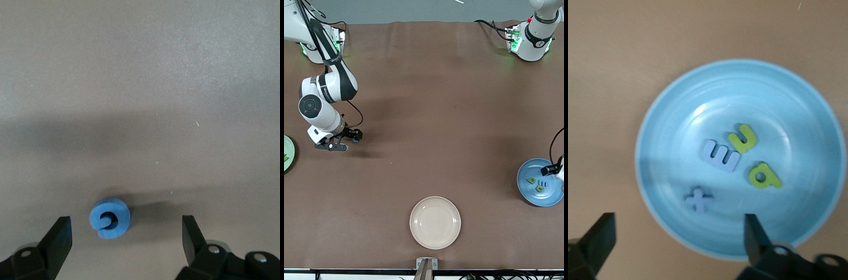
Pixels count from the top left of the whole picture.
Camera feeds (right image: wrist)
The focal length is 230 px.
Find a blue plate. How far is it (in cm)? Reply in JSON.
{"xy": [809, 114], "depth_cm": 21.6}
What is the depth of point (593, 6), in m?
0.24
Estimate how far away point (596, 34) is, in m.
0.25
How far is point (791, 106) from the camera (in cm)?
22.0
